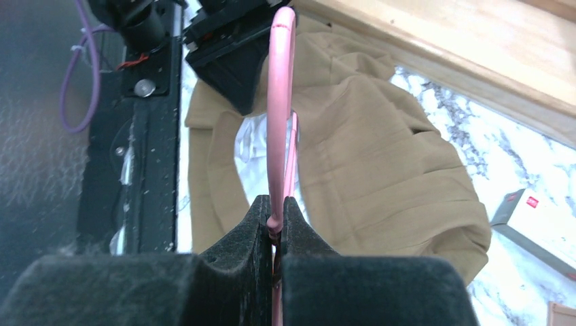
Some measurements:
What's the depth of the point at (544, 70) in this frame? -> 442 millimeters.
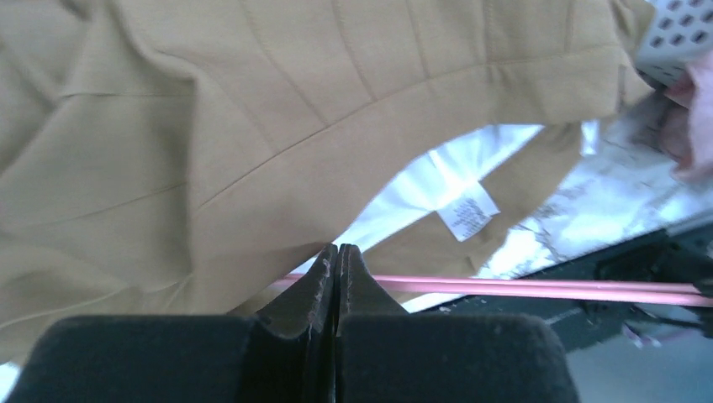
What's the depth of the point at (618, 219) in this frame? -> 384 millimeters.
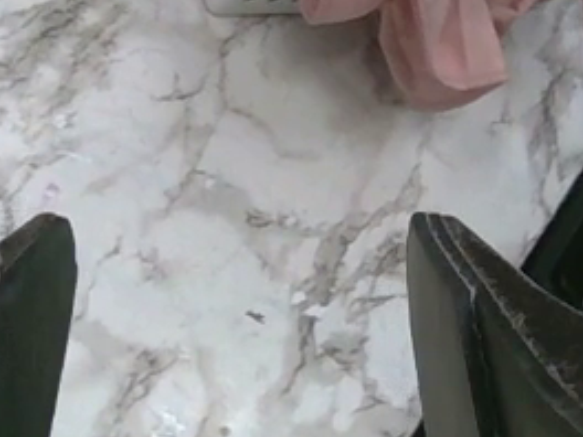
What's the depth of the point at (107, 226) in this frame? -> 412 millimeters.
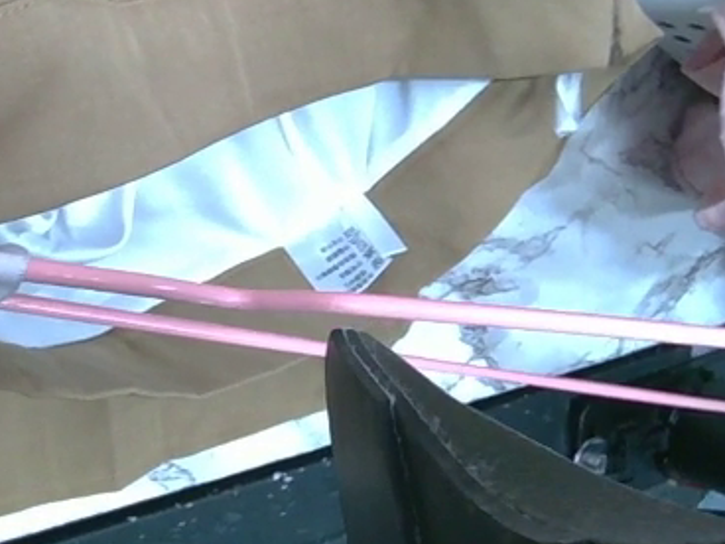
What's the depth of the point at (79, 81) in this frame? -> 169 millimeters.
